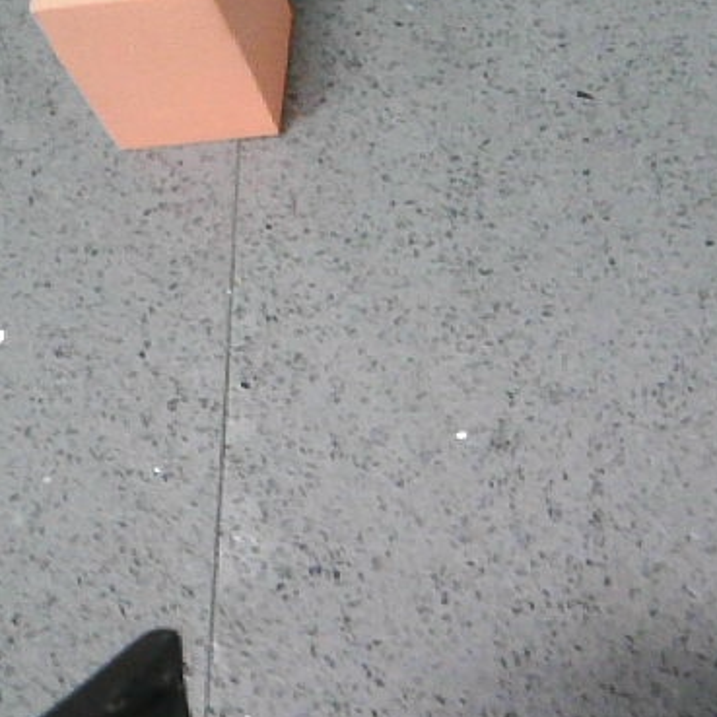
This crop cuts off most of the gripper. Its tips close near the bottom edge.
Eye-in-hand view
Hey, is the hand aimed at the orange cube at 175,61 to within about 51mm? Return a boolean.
False
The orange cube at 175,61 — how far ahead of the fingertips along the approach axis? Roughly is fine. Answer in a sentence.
Along the tool axis, the orange cube at 175,61 sits beyond the tool tip by 235mm.
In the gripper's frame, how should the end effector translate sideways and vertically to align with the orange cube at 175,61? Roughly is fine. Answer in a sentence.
It's 95mm to the left and 72mm up in the gripper's frame.
